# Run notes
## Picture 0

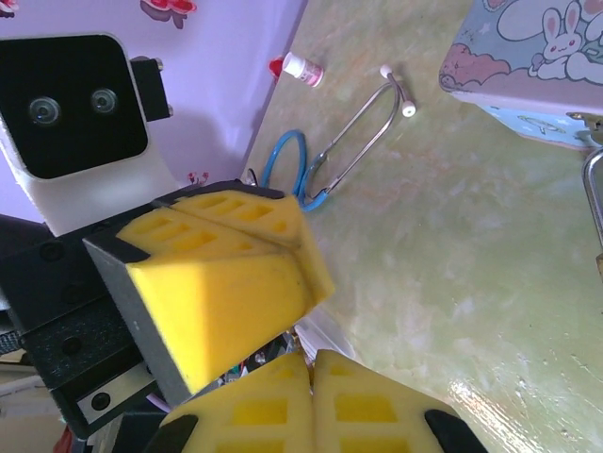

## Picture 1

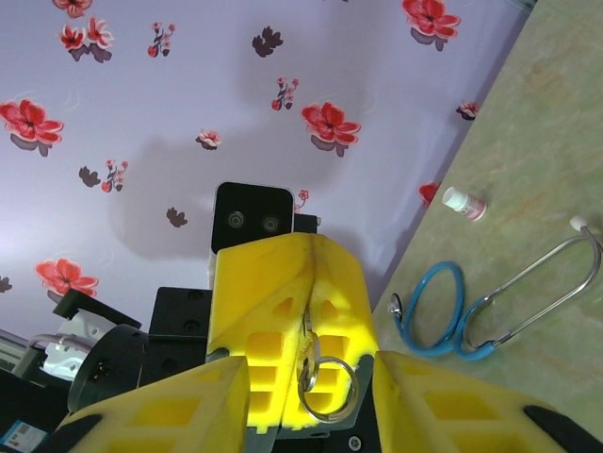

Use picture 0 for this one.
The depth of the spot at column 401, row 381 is 0.26 m.
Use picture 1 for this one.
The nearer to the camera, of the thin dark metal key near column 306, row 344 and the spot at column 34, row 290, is the thin dark metal key near column 306, row 344.
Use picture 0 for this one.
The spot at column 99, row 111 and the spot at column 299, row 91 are 0.47 m apart.
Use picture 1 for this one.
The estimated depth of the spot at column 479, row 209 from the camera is 0.48 m.
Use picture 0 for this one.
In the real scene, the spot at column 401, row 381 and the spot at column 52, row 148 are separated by 0.25 m, point to point.
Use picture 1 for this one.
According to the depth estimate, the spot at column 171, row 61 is 0.68 m from the camera.
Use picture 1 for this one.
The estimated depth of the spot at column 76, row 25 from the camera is 0.66 m.
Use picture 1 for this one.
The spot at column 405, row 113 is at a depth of 0.71 m.
